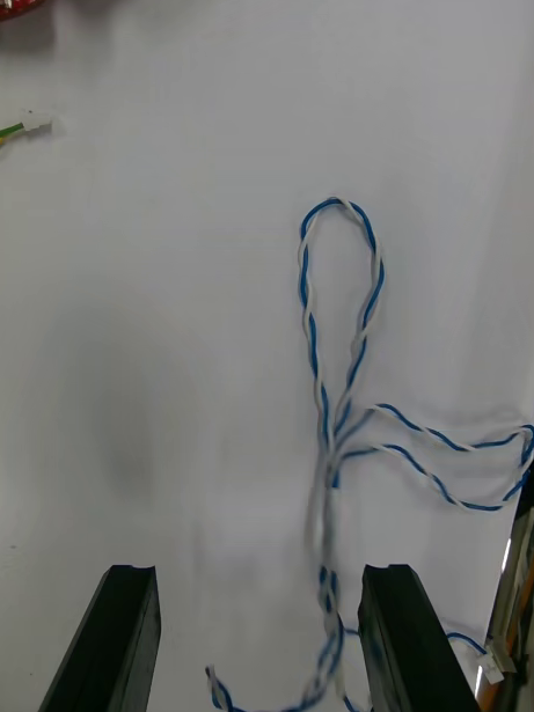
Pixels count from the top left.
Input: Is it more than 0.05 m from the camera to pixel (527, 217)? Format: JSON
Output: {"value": true}
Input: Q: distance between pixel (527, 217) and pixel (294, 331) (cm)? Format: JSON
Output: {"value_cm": 6.5}
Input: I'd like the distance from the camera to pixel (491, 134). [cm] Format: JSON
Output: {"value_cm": 11.0}
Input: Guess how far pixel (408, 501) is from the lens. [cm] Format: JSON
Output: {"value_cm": 12.8}
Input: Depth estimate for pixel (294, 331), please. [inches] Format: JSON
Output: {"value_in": 4.6}
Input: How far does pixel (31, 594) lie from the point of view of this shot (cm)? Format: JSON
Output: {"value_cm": 12.8}
